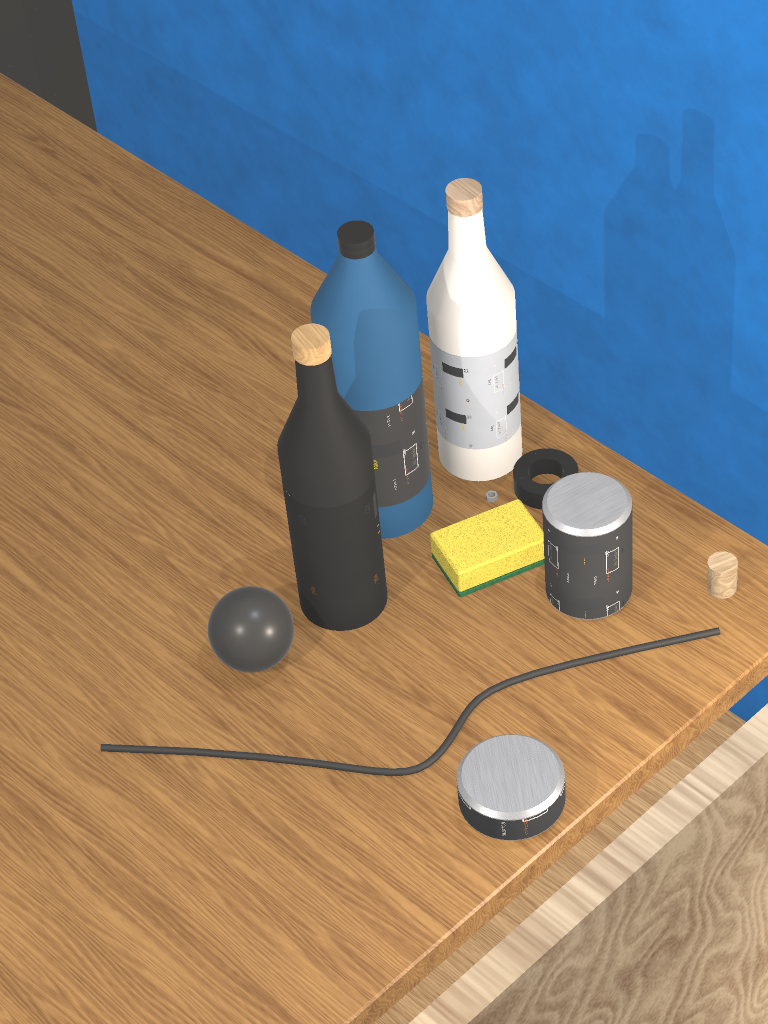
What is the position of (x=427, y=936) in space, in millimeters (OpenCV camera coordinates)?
(33, 322, 1846)

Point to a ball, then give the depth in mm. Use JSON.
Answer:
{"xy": [250, 629], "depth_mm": 1993}

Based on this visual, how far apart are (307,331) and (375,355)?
11.6 centimetres

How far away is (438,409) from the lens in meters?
2.149

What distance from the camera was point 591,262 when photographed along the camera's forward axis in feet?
8.579

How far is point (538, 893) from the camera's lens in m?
2.751

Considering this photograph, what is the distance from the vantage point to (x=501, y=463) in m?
2.174

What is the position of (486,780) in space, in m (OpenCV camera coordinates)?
(0.080, 0.210, 1.902)

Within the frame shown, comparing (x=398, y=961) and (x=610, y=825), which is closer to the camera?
(x=398, y=961)

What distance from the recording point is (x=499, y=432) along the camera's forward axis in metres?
2.146

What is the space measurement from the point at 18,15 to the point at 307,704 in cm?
173.4

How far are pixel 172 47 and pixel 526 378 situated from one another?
62.6 cm

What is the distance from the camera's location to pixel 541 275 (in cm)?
269.8

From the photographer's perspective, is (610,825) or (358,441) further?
(610,825)

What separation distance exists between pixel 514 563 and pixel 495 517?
4.7cm

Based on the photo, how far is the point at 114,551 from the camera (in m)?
2.155

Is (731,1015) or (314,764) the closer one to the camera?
(731,1015)

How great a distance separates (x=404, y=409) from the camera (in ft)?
6.704
